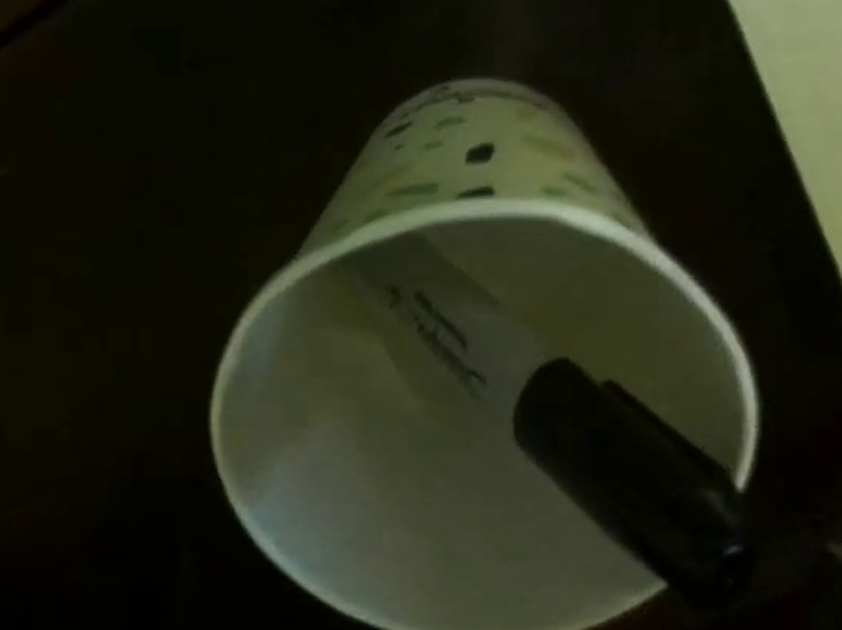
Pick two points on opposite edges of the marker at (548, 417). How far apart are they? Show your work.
True span ≈ 1.9 cm
Opposite edges: (520, 452), (587, 371)
Span in the image = √((587 - 520)² + (452 - 371)²) = 105 px
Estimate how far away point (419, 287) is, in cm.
24.5
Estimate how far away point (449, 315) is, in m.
0.234
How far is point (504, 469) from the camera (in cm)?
23.0
